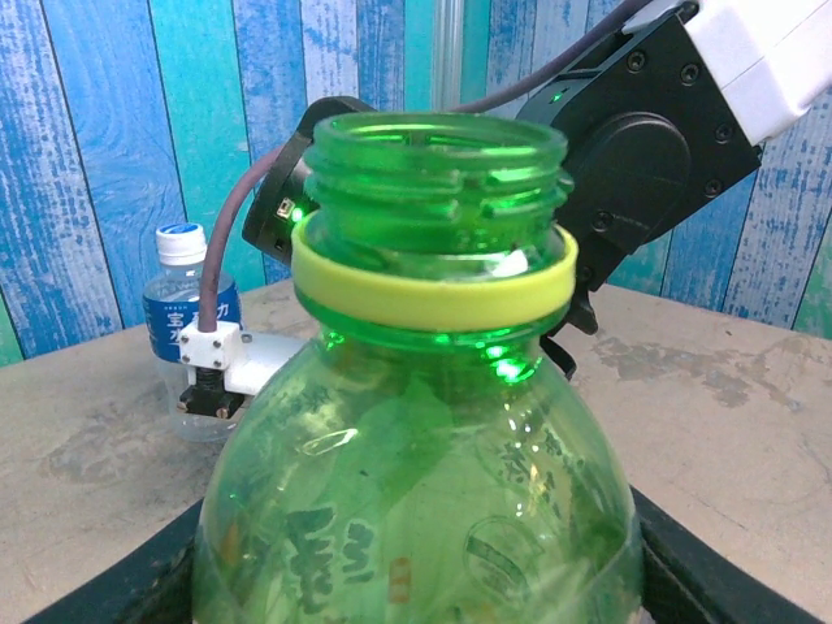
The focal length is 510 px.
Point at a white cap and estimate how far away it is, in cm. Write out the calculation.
Pixel: (180, 241)
Opposite edges: (179, 224), (184, 264)
Size in pixels = √((184 - 179)² + (264 - 224)²) = 40 px
Real size ≈ 2.7 cm
Distance = focal length · real size / size in pixels = 510 · 2.7 / 40 = 34.4 cm
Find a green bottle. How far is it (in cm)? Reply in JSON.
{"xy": [420, 475], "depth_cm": 5.8}
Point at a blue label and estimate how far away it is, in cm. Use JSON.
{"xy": [165, 317], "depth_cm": 33.5}
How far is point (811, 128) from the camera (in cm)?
56.1
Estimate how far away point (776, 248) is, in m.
0.619
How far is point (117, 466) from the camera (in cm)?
35.7
